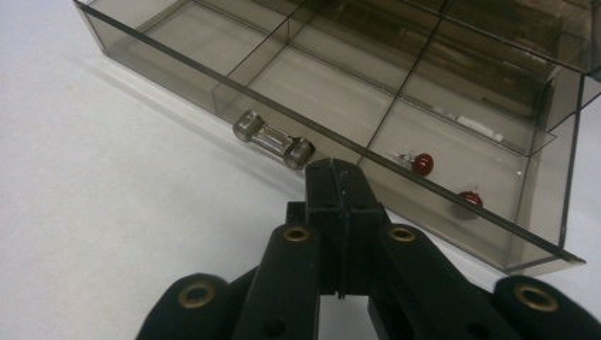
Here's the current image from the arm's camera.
Please estimate how far pixel (91,142) lies from pixel (261,180).
1: 3.1 inches 2: 5.9 inches
1
Please estimate how far pixel (141,112) lies from pixel (21,189).
1: 10.2 inches 2: 4.8 inches 3: 1.0 inches 4: 2.2 inches
4
Please estimate how far pixel (108,250) lies from pixel (95,129).
1: 1.6 inches 2: 2.4 inches
2
